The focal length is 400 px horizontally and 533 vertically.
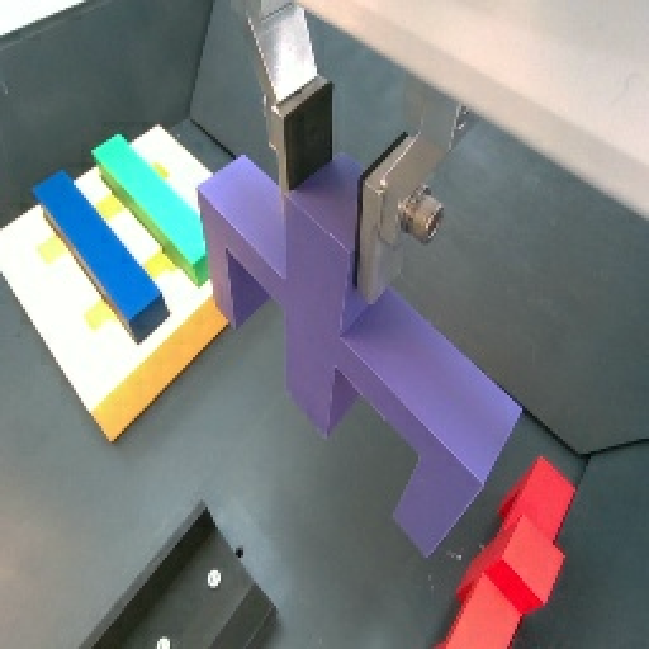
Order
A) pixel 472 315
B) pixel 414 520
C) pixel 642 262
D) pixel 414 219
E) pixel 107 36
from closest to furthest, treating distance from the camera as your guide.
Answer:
pixel 414 219 → pixel 414 520 → pixel 642 262 → pixel 472 315 → pixel 107 36

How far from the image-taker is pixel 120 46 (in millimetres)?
537

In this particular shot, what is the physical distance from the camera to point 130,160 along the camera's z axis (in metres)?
0.458

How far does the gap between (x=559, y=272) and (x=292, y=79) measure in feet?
1.163

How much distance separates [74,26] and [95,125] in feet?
0.295

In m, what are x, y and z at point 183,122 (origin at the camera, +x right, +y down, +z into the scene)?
(-0.214, -0.242, 0.631)

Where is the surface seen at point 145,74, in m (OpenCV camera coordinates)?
(-0.249, -0.272, 0.571)

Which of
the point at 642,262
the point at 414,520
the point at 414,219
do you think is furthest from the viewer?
the point at 642,262

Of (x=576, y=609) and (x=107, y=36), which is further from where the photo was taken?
(x=107, y=36)

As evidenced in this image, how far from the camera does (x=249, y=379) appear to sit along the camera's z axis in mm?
424

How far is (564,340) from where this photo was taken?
15.22 inches

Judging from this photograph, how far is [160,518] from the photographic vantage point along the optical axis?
0.356 meters

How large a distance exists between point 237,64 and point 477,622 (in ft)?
1.904

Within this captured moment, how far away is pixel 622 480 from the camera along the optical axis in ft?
1.159

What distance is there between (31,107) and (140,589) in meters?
0.461

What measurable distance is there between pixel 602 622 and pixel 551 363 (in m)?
0.172

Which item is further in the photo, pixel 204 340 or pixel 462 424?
pixel 204 340

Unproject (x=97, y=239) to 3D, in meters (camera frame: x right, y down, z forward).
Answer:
(-0.223, -0.065, 0.400)

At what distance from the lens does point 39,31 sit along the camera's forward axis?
470 millimetres

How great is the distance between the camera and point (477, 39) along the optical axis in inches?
2.53

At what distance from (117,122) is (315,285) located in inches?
21.36

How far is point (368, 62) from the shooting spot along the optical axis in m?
0.474

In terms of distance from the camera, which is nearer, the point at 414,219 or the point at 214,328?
the point at 414,219
